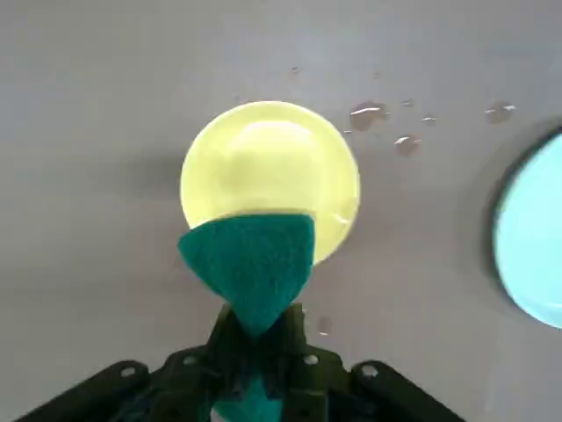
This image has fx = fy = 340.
Q: distance between the sponge at 255,265 and the surface at 536,196 (mm)? A rough figure will do. Say it as you would aloud.
Two hundred fifty-nine millimetres.

Work out how far the sponge at 255,265 is from the camera's viewpoint. [mm] A rough figure will do. Say it as you would aloud.
One hundred thirty-five millimetres.

How far is the surface at 460,192 from where the picture was taken (mm)? A rough figure will do. Say it as you would aloud.
Two hundred seventy-five millimetres.

How far is the surface at 129,65 located from the surface at 14,32 (mm)? A rough figure will do. Say it as you would aloud.
Eighty-one millimetres.

